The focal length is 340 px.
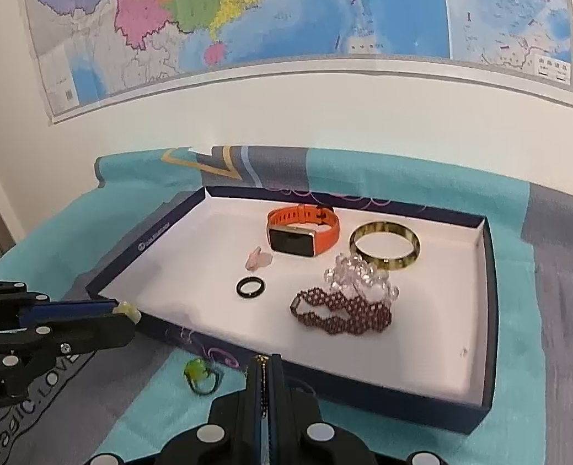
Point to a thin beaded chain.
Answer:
(260, 361)

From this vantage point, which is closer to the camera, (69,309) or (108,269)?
(69,309)

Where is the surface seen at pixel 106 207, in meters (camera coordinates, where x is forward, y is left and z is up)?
(0.464, 0.272, 0.045)

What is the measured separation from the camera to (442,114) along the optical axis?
0.311m

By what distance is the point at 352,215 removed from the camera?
0.316m

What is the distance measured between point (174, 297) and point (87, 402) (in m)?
0.113

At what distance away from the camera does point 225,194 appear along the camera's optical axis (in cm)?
37.2

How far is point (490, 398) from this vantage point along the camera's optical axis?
0.129 metres

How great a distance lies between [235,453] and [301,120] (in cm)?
37.6

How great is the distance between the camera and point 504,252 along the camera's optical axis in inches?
10.18

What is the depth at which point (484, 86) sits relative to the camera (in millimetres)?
274

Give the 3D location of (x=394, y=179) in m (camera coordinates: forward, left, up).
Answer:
(0.352, -0.116, 0.059)

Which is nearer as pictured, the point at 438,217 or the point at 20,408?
the point at 20,408

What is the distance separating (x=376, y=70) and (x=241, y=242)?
0.230 meters

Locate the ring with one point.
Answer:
(199, 376)

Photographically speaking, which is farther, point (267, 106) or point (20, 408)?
point (267, 106)

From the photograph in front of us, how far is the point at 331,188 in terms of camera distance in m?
0.392

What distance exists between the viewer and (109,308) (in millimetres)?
165

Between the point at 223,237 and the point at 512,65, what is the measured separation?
13.56 inches
